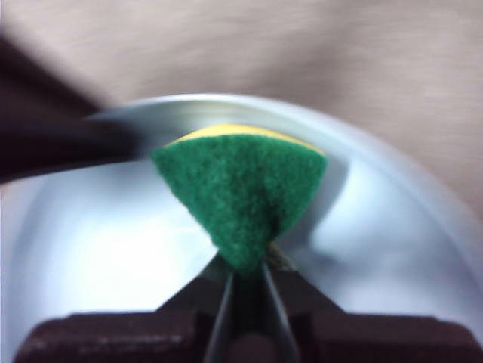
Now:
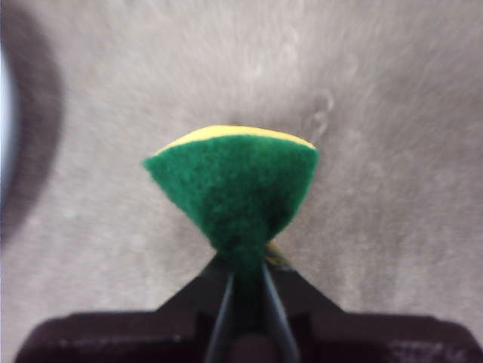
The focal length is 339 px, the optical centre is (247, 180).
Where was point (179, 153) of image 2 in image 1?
moved
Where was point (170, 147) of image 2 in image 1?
moved
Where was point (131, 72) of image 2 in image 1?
[454, 141]
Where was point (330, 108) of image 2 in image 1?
out of view
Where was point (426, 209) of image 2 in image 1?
out of view
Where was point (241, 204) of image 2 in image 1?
moved
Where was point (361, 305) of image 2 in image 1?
out of view
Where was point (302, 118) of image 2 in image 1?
out of view
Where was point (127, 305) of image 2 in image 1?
hidden
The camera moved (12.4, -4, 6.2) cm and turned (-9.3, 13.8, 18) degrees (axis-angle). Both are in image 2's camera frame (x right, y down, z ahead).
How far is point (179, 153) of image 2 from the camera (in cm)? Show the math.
Same point in image 1: it moved, so can't triangulate
Estimated depth ~ 11.4 cm
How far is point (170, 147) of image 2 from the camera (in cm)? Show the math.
Same point in image 1: it moved, so can't triangulate
Estimated depth ~ 11.6 cm
